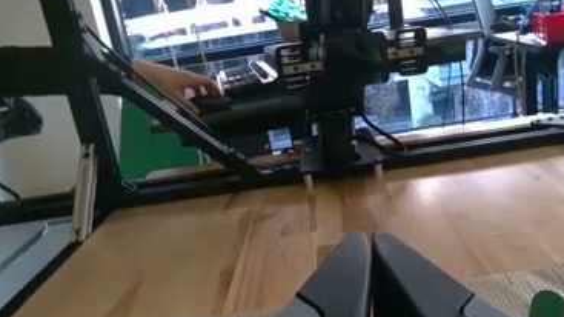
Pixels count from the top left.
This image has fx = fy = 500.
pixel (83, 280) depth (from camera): 22.8 inches
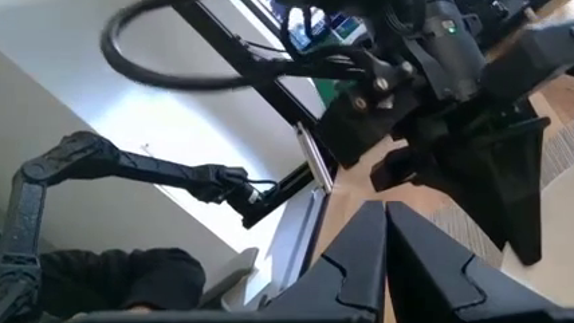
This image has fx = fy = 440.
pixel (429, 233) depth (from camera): 3.2 inches
